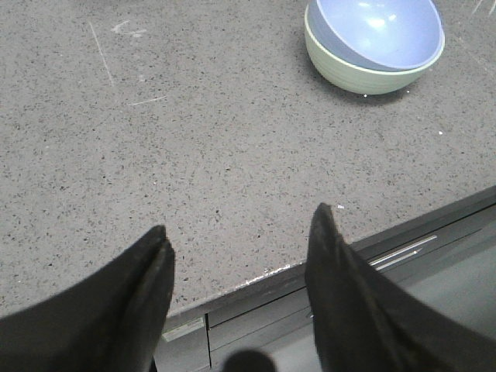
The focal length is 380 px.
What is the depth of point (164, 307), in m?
0.11
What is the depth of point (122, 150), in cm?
33.2
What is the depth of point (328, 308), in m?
0.10
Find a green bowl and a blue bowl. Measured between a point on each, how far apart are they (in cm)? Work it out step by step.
Green bowl: at (360, 80), depth ≈ 34.5 cm
Blue bowl: at (381, 35), depth ≈ 41.7 cm
Gap in the image plane ≈ 7.9 cm
Depth gap = 41.7 - 34.5 = 7.2 cm
Straight-line distance = √(gap in the image plane² + depth gap²) = √(7.9² + 7.2²) = 10.7 cm
